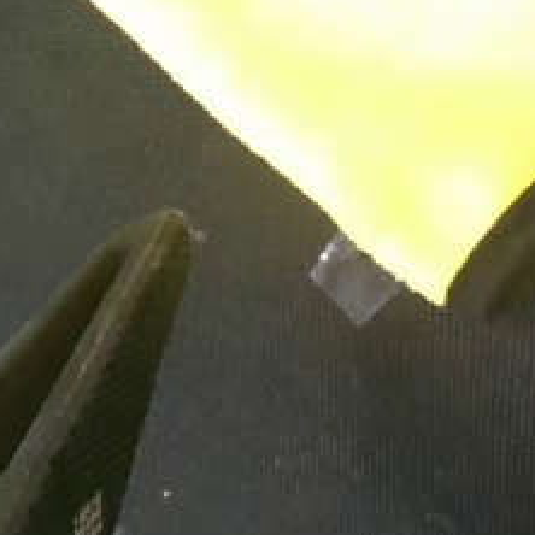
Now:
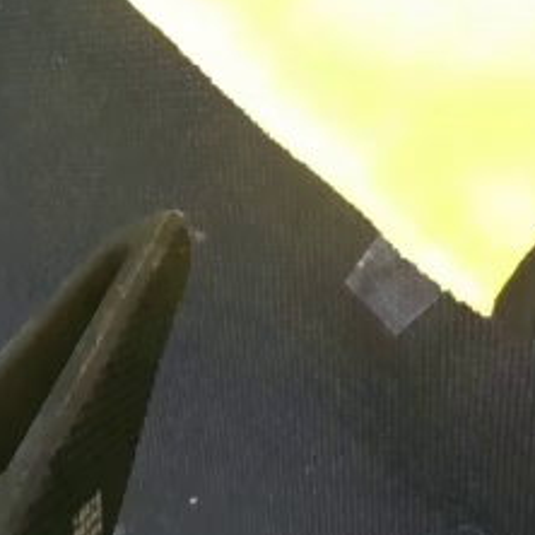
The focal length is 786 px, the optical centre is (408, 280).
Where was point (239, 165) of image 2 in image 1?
[203, 160]
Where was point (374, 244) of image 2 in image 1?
[335, 237]
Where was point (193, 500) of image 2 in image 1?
[167, 493]
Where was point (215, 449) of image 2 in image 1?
[187, 442]
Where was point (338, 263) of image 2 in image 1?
[302, 257]
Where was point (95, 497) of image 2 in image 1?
on the gripper
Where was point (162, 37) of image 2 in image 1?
[126, 35]
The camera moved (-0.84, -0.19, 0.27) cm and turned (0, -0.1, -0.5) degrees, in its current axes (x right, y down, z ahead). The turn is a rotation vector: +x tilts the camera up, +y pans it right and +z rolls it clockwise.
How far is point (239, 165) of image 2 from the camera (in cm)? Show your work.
Match in image 1: (203, 160)
Lens distortion: small
With the camera's turn undone = (203, 160) rotated by (0, 0.1, 0.5) degrees = (206, 158)
Parallax in x = 206 - 239 = -33 px
Pixels from centre = 206 - 408 = -202 px
Depth = (focal length * move right - pixels from centre * move ahead) / parallax = (786 * (-0.84) - (-202) * 0.27) / (-33) = (-660.24 - (-54.54)) / (-33) = -605.7 / (-33) = 18.4 cm
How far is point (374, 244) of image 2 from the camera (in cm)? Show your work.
Match in image 1: (335, 237)
Lens distortion: small
With the camera's turn undone = (335, 237) rotated by (0, 0.1, 0.5) degrees = (337, 236)
Parallax in x = 337 - 374 = -37 px
Pixels from centre = 337 - 408 = -71 px
Depth = (focal length * move right - pixels from centre * move ahead) / parallax = (786 * (-0.84) - (-71) * 0.27) / (-37) = (-660.24 - (-19.17)) / (-37) = -641.07 / (-37) = 17.3 cm
